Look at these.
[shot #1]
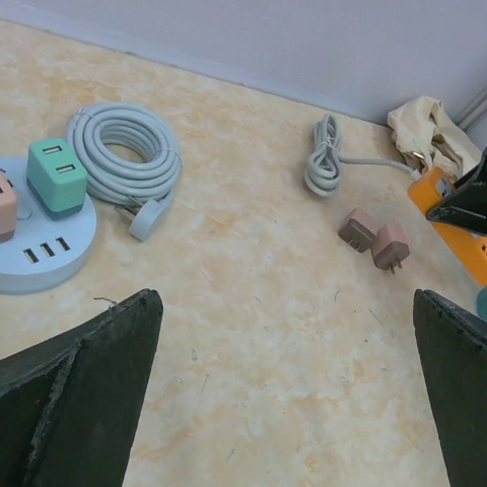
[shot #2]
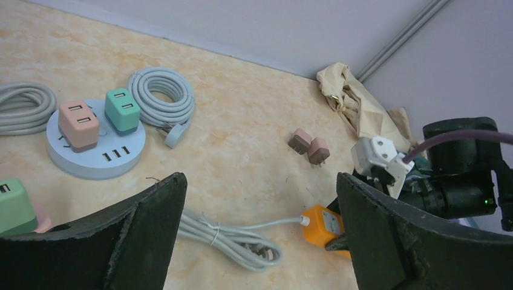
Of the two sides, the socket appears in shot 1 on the left.
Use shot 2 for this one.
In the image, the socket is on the left.
